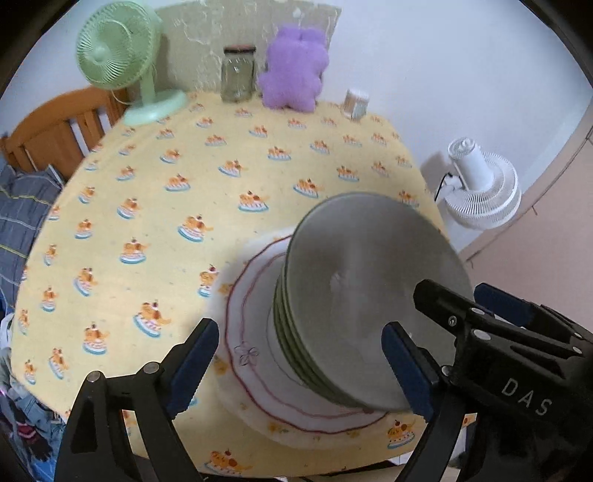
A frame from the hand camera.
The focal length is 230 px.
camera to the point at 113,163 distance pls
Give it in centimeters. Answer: 28.1 cm
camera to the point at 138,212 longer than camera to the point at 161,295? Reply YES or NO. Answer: YES
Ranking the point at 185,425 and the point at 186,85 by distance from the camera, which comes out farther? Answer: the point at 186,85
